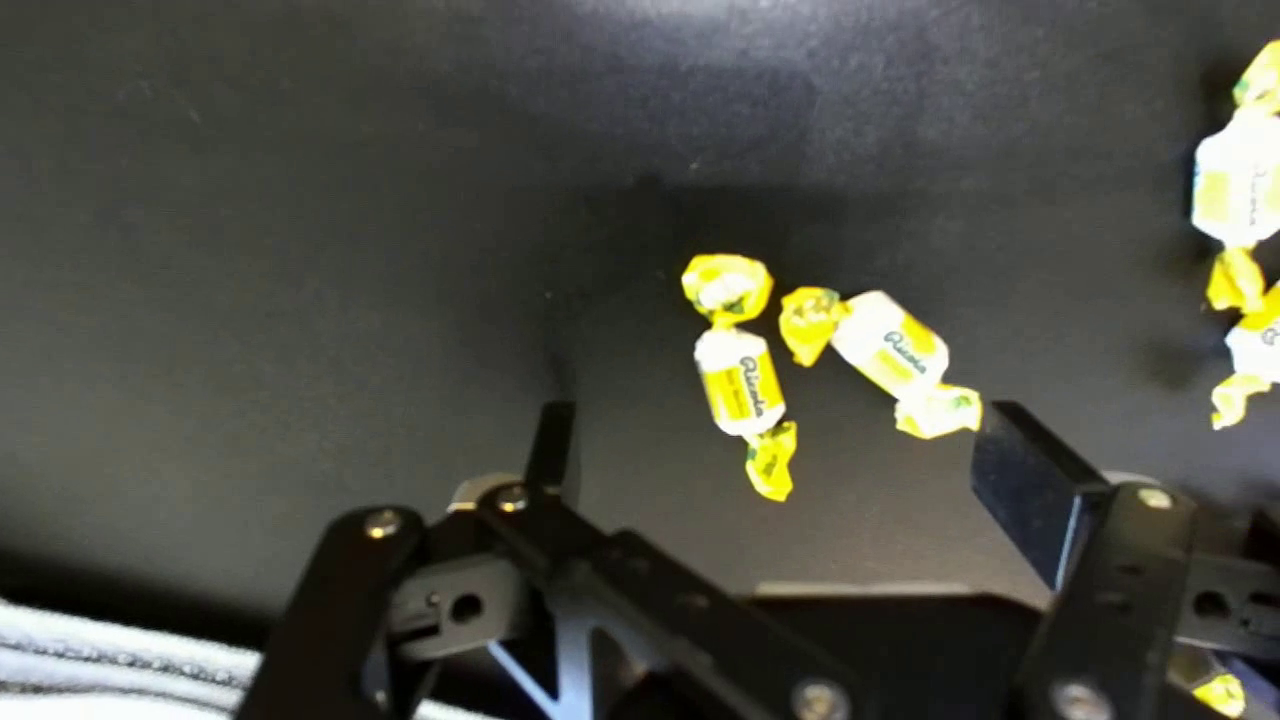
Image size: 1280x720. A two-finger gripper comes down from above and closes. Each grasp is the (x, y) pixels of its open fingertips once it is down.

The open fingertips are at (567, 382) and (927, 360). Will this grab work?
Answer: No

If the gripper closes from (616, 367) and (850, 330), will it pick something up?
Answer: No

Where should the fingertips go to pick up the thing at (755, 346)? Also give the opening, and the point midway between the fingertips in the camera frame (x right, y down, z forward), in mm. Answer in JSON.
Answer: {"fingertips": [[713, 208], [766, 510]], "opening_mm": 77, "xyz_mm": [23, 2, 170]}

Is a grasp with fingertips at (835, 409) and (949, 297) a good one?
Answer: Yes

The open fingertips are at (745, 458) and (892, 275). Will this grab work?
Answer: No

